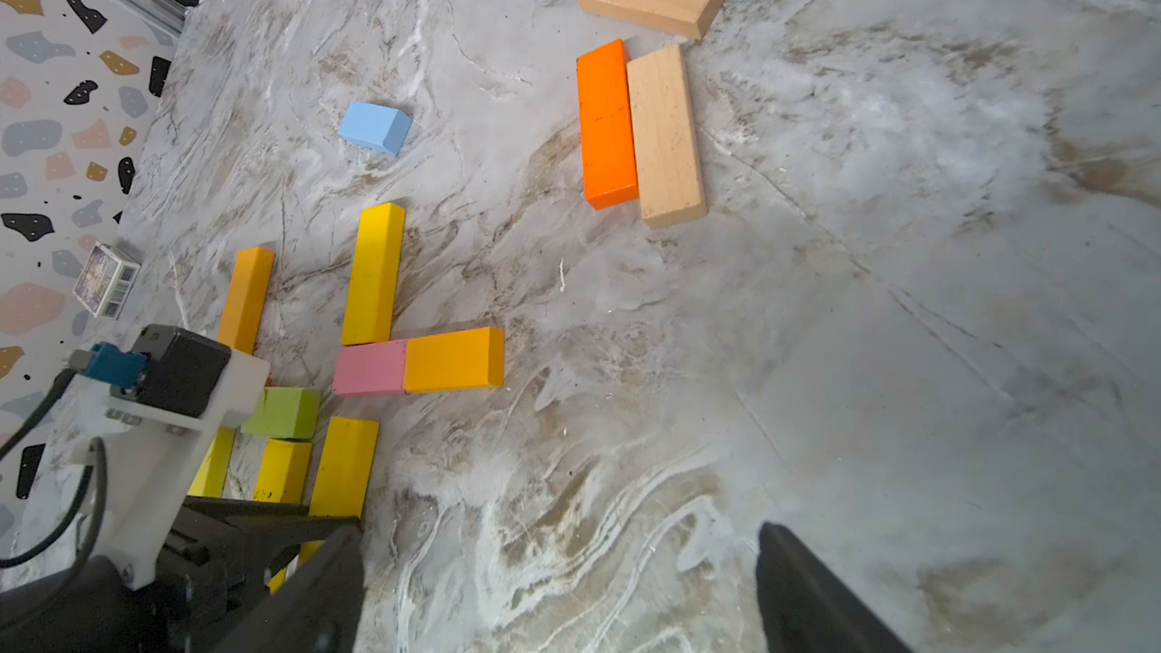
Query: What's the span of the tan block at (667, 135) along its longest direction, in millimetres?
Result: ~91mm
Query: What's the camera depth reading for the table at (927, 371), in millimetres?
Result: ~180mm
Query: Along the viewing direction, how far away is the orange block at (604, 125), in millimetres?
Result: ~263mm
